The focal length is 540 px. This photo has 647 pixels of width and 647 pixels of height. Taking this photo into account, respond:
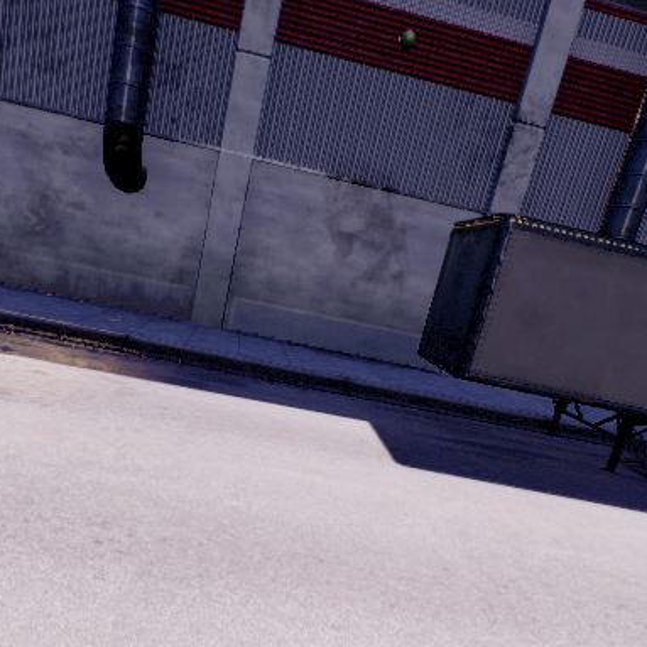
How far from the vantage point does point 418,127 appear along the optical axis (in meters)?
16.8

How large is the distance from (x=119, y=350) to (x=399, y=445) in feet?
20.4

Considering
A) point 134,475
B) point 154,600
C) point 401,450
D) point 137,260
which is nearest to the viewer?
point 154,600

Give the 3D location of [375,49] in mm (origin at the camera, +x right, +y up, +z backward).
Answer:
(1312, 7307, -16354)

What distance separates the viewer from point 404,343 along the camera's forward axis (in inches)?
687

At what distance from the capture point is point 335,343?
1711 cm

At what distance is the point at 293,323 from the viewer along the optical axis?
663 inches

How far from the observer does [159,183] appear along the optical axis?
51.9 ft

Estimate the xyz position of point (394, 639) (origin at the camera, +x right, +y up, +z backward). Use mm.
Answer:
(526, -2353, -3774)

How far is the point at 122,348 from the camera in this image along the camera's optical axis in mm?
11320

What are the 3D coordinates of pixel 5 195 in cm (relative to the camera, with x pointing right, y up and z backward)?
(-902, 355, -1519)

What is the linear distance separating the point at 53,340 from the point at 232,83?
28.9 ft

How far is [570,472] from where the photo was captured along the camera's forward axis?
9909 millimetres

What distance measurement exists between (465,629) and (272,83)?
594 inches

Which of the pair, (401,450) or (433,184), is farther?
(433,184)

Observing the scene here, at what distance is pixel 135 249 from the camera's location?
15.9 metres

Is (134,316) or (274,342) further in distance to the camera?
(274,342)

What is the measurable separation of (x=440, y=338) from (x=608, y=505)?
4.26m

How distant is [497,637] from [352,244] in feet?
44.5

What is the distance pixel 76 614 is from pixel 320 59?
1583 centimetres

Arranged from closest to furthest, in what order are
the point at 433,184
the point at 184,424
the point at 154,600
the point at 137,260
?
1. the point at 154,600
2. the point at 184,424
3. the point at 137,260
4. the point at 433,184

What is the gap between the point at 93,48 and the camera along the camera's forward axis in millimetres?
15209

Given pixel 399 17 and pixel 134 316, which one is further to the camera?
pixel 399 17
